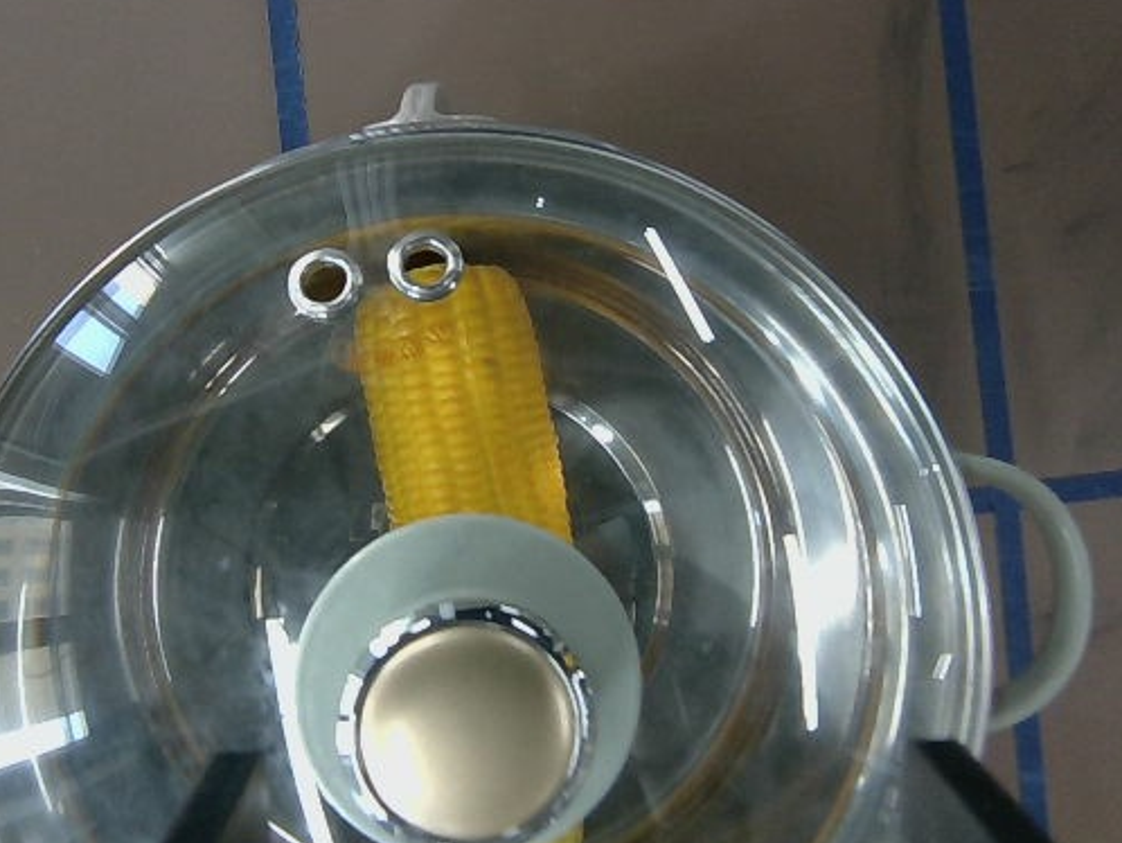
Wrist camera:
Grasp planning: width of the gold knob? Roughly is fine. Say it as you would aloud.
four centimetres

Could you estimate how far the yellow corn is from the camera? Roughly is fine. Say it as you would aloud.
twenty-seven centimetres

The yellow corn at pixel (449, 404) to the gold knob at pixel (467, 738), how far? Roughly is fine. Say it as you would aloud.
eleven centimetres

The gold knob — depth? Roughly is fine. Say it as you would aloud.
eighteen centimetres

